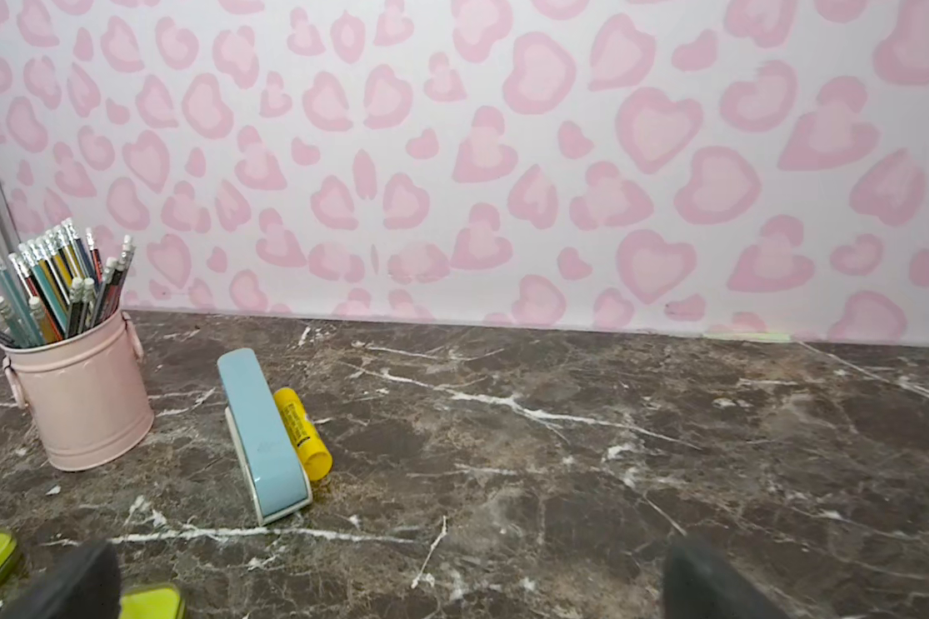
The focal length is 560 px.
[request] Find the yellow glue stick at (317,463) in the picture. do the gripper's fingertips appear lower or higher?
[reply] Lower.
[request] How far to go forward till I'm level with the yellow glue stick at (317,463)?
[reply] 25.8 centimeters.
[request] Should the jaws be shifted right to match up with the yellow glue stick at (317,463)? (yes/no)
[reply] No.
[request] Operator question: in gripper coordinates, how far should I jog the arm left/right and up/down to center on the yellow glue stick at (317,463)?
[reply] 5.6 centimeters to the left, 24.7 centimeters down.
